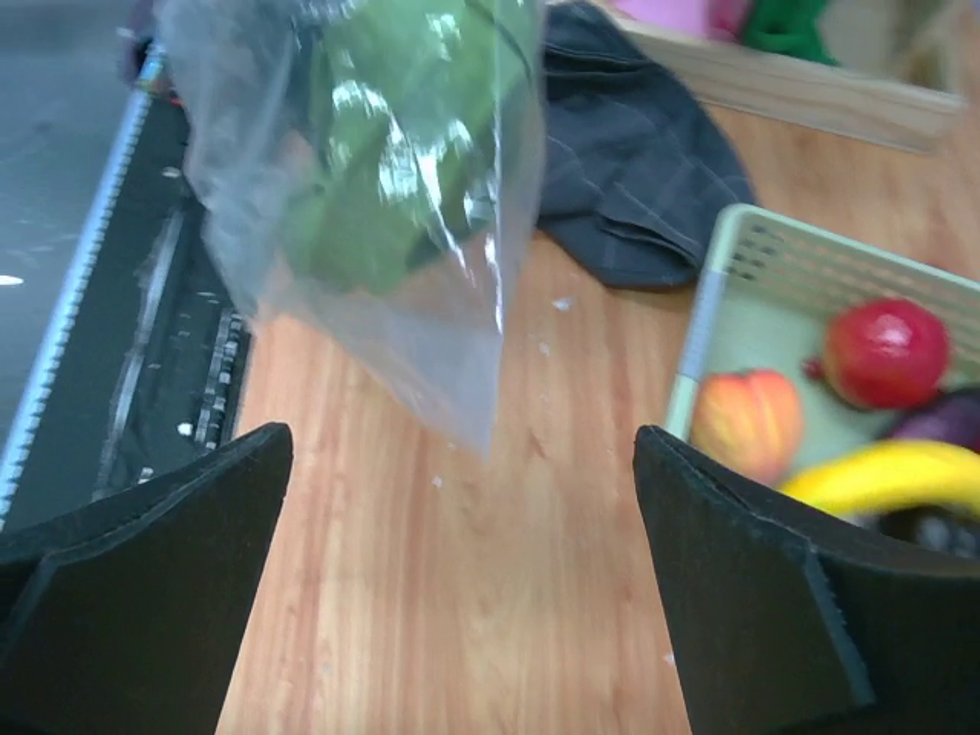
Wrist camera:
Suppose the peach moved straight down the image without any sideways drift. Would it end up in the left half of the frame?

no

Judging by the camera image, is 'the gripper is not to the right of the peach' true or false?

true

